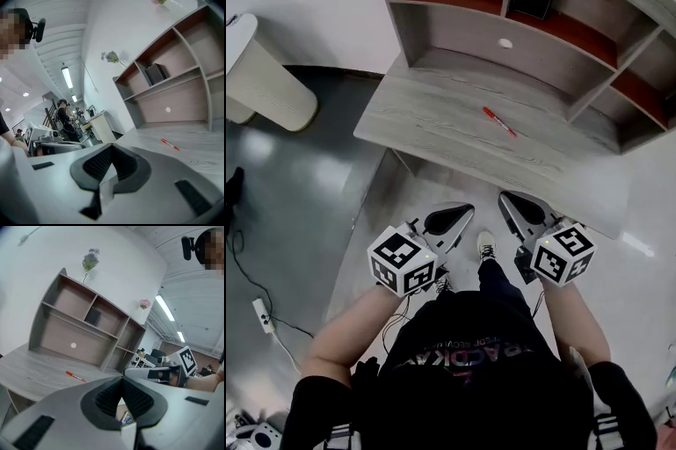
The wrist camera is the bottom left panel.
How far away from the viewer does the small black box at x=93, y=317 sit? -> The depth is 45.7 centimetres.
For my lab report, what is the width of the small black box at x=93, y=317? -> Around 8.5 centimetres, I'd say.
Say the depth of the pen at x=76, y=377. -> It's about 35.3 centimetres away.
